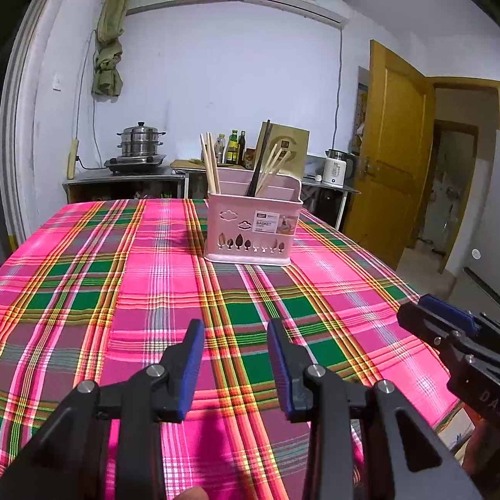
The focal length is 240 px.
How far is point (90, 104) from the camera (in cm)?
106.9
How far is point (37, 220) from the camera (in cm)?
87.9
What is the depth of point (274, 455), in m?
0.133
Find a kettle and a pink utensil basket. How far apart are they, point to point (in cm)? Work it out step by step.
Kettle: pixel (334, 167), depth ≈ 127.9 cm
Pink utensil basket: pixel (264, 223), depth ≈ 35.4 cm
Difference across the image ≈ 78.4 cm
Depth difference = 127.9 - 35.4 = 92.5 cm
Total distance = √(difference across the image² + depth difference²) = √(78.4² + 92.5²) = 121.3 cm
